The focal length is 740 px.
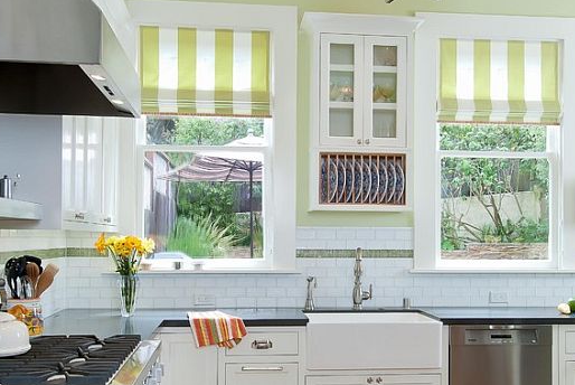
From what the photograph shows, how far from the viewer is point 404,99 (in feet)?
13.4

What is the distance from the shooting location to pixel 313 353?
11.7 ft

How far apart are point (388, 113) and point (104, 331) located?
197 cm

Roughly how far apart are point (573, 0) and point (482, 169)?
44.7 inches

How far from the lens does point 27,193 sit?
252cm

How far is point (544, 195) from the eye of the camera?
437 cm

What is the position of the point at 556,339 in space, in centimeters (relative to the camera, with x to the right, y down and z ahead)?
(134, 73, 362)

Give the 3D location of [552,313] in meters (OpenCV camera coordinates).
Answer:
(1.39, 0.64, 3.81)

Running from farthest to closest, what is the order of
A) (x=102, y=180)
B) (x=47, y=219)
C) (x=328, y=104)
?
(x=328, y=104) > (x=102, y=180) > (x=47, y=219)

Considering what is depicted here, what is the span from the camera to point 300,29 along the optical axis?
421cm

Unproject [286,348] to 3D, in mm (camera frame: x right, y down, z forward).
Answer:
(-2, 755, 3567)

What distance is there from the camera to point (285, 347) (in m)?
3.57

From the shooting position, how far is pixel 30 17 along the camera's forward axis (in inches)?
77.1

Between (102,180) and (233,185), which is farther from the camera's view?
(233,185)

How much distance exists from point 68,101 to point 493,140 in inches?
105

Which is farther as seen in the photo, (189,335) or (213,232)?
(213,232)

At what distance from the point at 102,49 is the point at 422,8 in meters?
2.63

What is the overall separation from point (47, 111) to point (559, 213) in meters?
2.98

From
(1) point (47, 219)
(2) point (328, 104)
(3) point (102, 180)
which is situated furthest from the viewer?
(2) point (328, 104)

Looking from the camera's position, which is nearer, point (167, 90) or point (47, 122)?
point (47, 122)

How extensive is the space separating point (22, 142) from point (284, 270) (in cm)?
188

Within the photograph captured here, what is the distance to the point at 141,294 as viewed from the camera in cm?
409

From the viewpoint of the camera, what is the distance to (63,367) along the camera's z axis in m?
2.07
